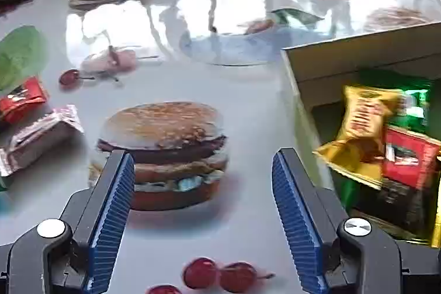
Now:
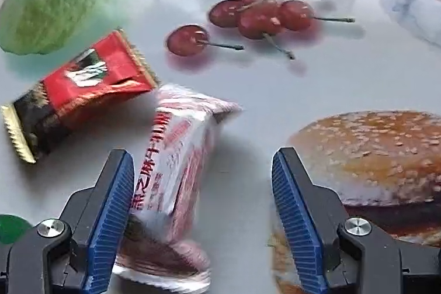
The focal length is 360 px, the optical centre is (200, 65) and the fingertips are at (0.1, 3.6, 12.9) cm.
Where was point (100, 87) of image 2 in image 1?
[23, 100]
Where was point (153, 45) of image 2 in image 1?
[54, 81]
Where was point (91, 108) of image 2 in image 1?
[18, 111]
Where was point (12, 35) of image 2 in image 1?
out of view
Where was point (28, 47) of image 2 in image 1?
out of view
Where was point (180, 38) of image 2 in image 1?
[66, 76]
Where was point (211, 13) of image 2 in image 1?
[84, 61]
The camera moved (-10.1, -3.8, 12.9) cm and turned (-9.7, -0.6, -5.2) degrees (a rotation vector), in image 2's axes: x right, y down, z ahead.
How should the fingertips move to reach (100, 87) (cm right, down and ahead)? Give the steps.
In image 1: (23, 100)
Lens distortion: too large to triangulate
Depth by eye: about 13.9 cm
Right of the camera = (x - centre x) * depth / focal length = (100 - 200) * 13.9 / 360 = -3.9 cm
Down from the camera = (y - centre y) * depth / focal length = (87 - 65) * 13.9 / 360 = 0.8 cm
Offset = (right, down, depth) - fingertips = (-3.9, 0.8, 13.9) - (0.1, 3.6, 12.9) = (-4.0, -2.8, 1.0) cm
Between the fingers? no
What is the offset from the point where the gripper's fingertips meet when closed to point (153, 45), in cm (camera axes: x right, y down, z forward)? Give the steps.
In image 1: (54, 81)
Lens distortion: too large to triangulate
Depth by eye: about 16.3 cm
Right of the camera = (x - centre x) * depth / focal length = (153 - 200) * 16.3 / 360 = -2.1 cm
Down from the camera = (y - centre y) * depth / focal length = (45 - 65) * 16.3 / 360 = -0.9 cm
Offset = (right, down, depth) - fingertips = (-2.1, -0.9, 16.3) - (0.1, 3.6, 12.9) = (-2.2, -4.5, 3.4) cm
Between the fingers? no
